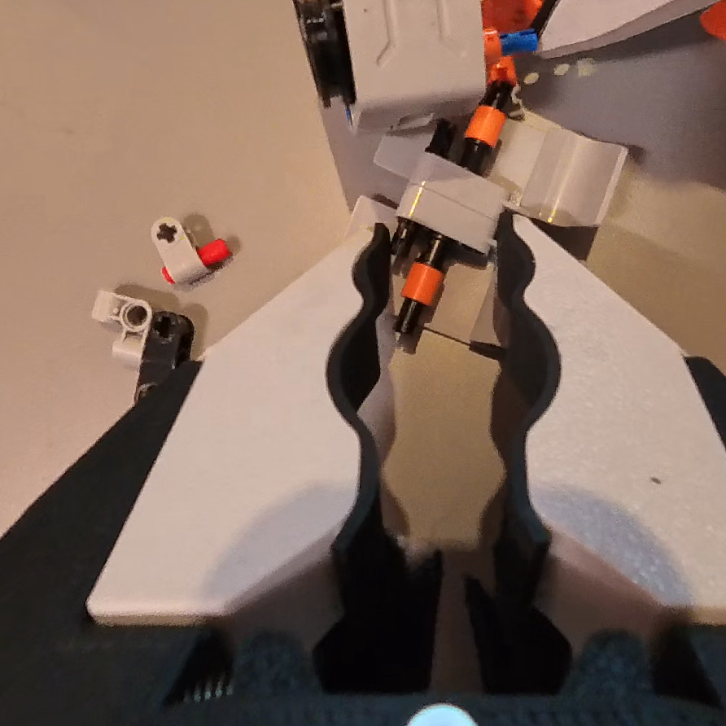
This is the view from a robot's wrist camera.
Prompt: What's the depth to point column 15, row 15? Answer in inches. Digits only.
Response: 6.9

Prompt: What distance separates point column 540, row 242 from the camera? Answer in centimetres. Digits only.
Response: 11.5

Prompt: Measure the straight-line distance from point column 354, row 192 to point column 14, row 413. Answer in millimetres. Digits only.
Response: 97

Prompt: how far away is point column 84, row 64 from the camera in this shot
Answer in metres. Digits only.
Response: 0.173

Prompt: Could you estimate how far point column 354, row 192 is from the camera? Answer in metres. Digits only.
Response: 0.161

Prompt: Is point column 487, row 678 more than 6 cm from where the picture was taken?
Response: Yep.

